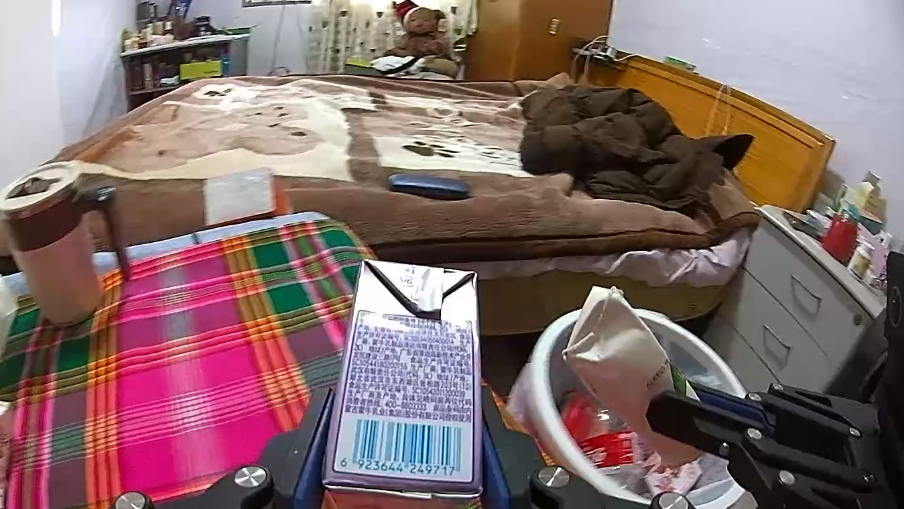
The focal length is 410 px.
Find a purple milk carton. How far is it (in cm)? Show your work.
Position in the image: (411, 381)
Edges: (341, 372), (480, 386)
Size in the image = √((480 − 341)² + (386 − 372)²) = 140 px
Real size ≈ 3.6 cm
Distance = focal length × real size / size in the image = 410 × 3.6 / 140 = 10.5 cm
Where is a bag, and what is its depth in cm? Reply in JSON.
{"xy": [614, 351], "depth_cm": 15.9}
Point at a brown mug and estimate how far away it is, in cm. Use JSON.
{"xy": [54, 250], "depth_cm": 25.3}
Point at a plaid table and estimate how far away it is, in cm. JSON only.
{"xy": [171, 367], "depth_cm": 28.2}
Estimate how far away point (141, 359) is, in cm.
28.2
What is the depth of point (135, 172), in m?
0.671
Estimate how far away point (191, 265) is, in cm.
38.0
